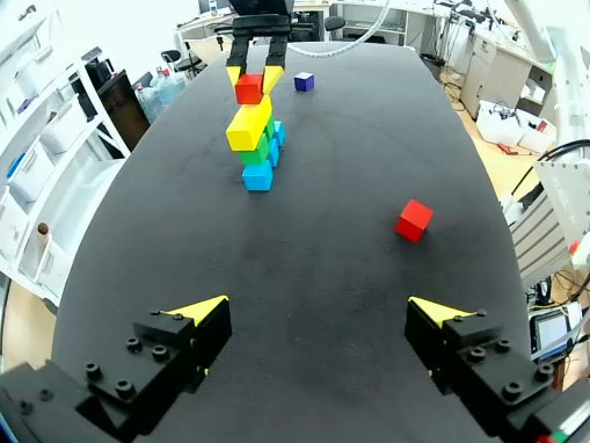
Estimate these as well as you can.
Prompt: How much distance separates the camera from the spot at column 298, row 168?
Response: 13.3 in

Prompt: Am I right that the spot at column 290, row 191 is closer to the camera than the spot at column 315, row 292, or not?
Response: no

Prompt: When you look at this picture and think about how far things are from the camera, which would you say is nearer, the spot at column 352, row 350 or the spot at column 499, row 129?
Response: the spot at column 352, row 350

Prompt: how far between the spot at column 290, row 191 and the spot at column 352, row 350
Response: 8.1 in

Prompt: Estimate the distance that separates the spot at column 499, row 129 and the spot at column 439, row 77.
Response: 38.1 in

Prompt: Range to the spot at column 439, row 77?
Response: 72.7 in

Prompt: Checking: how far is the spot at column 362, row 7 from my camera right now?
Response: 73.1 in

